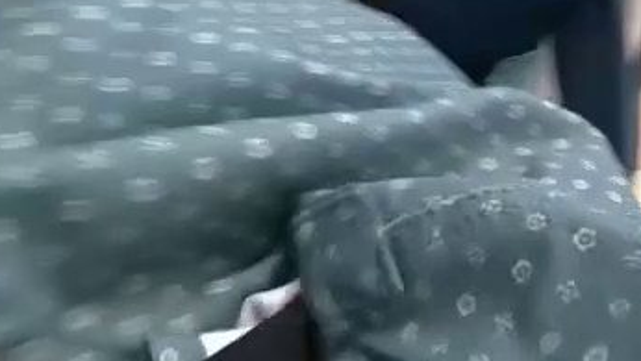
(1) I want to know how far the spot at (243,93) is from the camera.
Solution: 13.5 cm
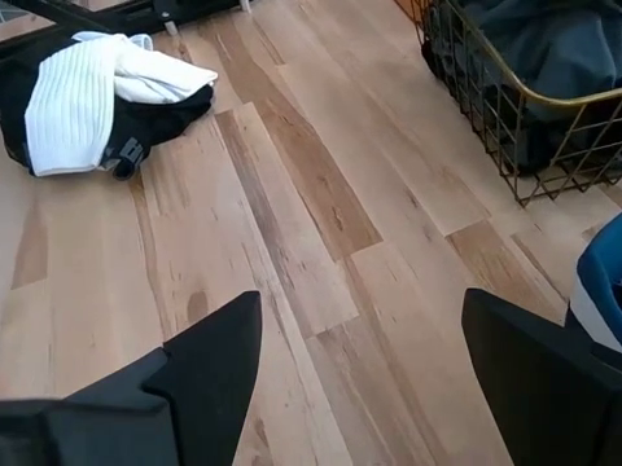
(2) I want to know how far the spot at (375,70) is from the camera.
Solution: 47.0 cm
